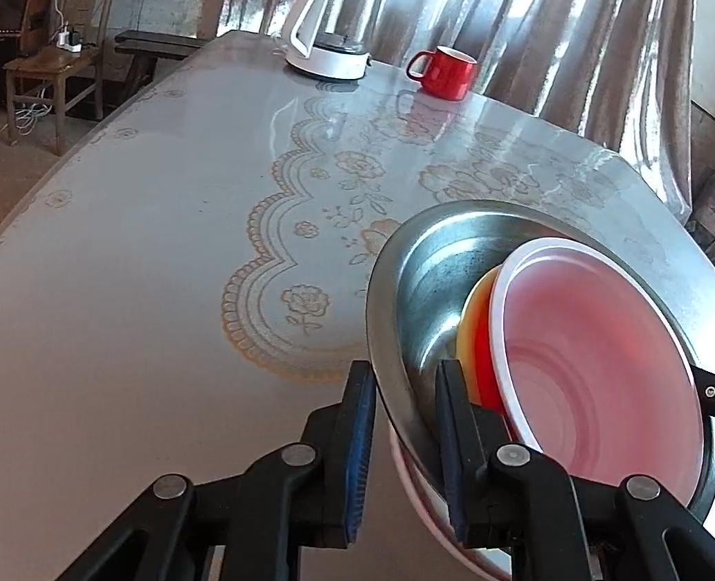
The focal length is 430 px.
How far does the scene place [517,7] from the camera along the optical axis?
4.696 ft

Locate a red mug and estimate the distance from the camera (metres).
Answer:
[444, 72], 0.666 metres

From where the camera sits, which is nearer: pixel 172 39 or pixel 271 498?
pixel 271 498

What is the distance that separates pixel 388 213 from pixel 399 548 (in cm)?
28.2

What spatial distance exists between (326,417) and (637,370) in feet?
0.450

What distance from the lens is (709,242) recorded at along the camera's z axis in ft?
6.368

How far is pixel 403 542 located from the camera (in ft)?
0.602

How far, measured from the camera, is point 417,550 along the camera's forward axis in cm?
18.2

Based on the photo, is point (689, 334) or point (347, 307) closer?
point (347, 307)

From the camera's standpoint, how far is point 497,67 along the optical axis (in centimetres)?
165.0

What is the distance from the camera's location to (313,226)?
0.340 meters

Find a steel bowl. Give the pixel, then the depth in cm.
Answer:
(430,276), 15.6 cm

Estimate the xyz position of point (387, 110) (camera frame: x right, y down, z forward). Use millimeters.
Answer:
(39, -260, 578)

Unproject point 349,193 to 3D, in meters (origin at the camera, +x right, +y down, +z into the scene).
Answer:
(-0.008, -0.090, 0.390)

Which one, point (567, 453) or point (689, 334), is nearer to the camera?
point (567, 453)

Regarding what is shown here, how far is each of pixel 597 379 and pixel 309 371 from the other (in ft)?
0.510

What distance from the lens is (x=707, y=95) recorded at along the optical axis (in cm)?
168.2

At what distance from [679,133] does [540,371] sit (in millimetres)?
2138

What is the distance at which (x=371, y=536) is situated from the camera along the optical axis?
7.20 inches
